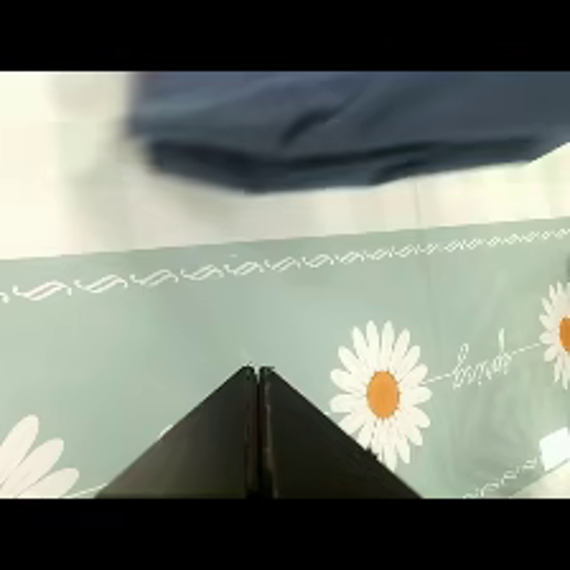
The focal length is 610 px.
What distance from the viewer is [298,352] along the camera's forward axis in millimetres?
439

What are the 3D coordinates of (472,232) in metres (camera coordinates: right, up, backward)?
(0.198, 0.060, -0.587)

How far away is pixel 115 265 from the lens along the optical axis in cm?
36.3

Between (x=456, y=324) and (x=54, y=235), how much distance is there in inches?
14.41

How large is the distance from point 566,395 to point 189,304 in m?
0.470

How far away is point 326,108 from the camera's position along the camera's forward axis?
484 mm

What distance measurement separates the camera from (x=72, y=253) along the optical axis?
13.70 inches

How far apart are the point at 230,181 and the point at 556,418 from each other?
17.58 inches

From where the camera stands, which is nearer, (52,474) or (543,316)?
(52,474)

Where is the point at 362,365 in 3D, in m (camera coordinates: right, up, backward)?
(0.075, -0.055, -0.477)

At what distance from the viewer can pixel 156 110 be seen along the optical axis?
0.392 meters

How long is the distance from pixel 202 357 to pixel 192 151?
136 mm

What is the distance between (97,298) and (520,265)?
45.7 cm

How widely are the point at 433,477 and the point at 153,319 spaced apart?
28.6cm

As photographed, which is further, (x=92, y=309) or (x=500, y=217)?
(x=500, y=217)

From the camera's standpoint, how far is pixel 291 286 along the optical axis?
1.451ft

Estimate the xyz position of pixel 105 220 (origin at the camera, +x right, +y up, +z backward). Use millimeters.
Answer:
(-95, 44, -363)

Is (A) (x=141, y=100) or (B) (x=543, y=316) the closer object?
(A) (x=141, y=100)

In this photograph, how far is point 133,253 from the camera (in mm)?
371

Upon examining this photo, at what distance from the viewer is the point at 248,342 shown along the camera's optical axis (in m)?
0.414

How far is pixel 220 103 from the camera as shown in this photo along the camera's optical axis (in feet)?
1.386
